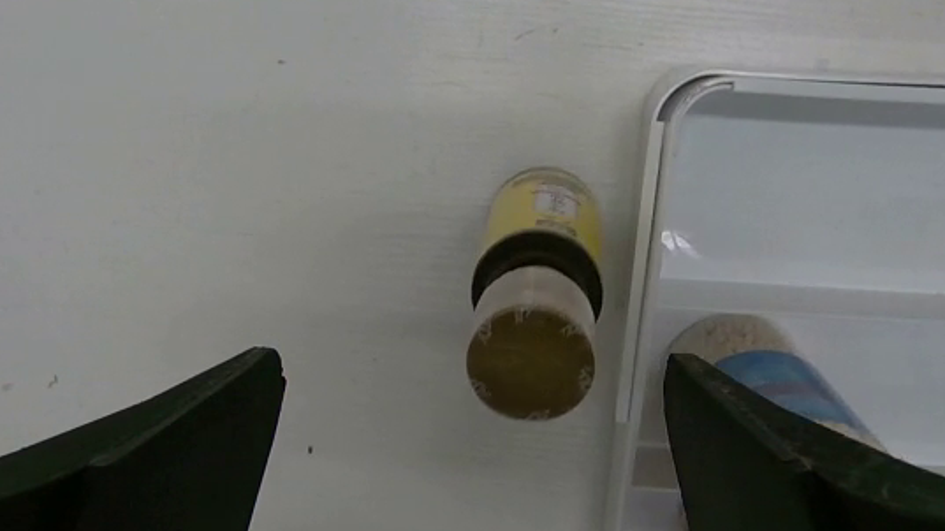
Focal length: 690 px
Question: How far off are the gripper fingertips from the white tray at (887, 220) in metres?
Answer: 0.208 metres

